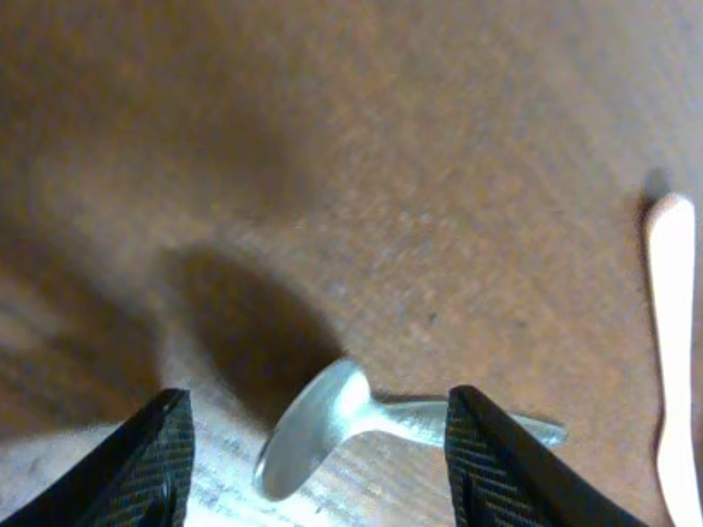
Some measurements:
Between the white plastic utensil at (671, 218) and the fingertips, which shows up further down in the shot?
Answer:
The fingertips are further down in the shot.
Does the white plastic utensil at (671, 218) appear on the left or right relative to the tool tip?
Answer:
With the gripper as reference, the white plastic utensil at (671, 218) sits to the right.
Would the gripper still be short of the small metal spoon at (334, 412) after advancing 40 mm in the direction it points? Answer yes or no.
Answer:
No
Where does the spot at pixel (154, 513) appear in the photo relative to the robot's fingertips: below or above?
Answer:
The spot at pixel (154, 513) appears below the robot's fingertips in the photo.
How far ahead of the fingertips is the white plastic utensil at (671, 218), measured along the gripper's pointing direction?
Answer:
The axial distance from the jaws to the white plastic utensil at (671, 218) is 98 mm.
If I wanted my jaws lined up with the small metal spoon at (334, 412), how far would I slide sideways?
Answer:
To be in line with the small metal spoon at (334, 412), the fingertips should slide 3 mm to the right.
